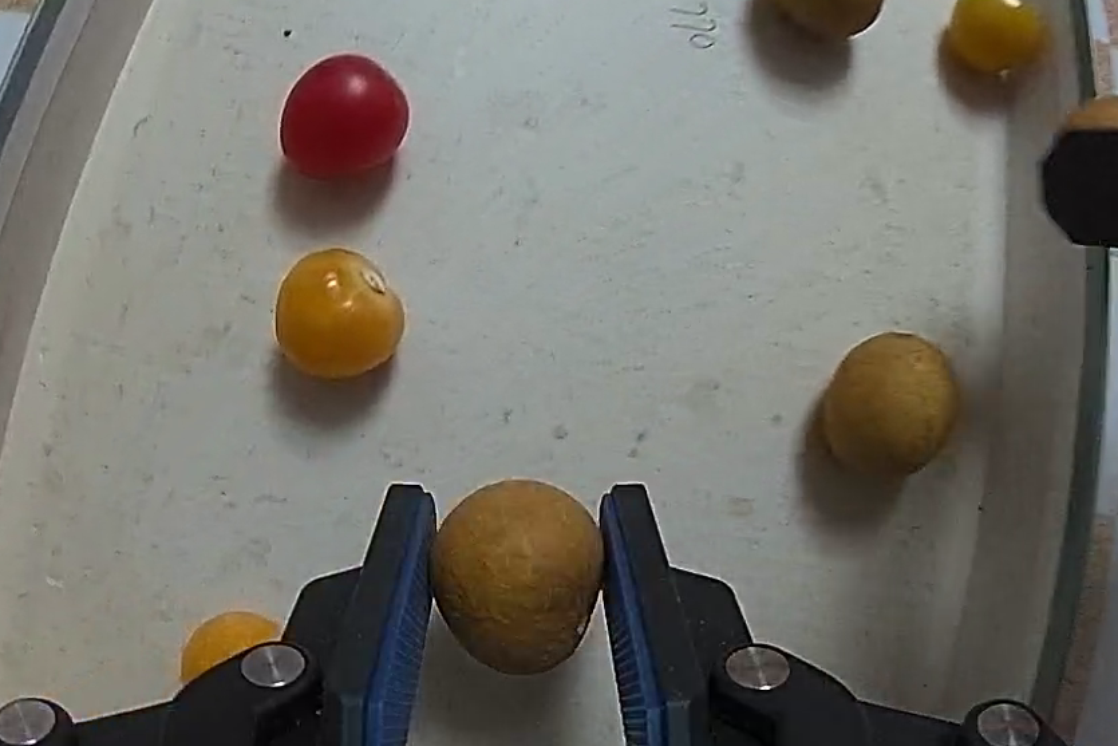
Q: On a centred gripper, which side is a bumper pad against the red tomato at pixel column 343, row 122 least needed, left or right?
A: right
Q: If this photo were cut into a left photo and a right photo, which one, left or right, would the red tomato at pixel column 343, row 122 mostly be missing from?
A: right
